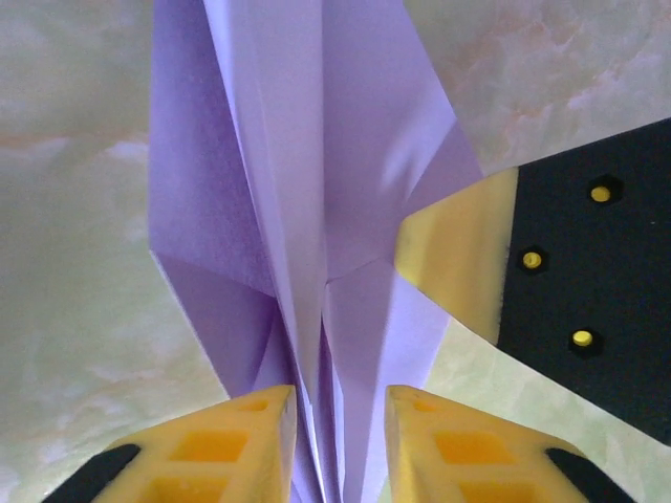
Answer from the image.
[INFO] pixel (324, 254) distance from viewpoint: 5 inches
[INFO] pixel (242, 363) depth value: 4 inches
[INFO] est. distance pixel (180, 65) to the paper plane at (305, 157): 2 inches
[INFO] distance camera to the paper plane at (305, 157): 4 inches
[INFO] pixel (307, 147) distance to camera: 4 inches
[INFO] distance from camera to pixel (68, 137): 4 inches
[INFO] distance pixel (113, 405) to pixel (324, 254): 3 inches
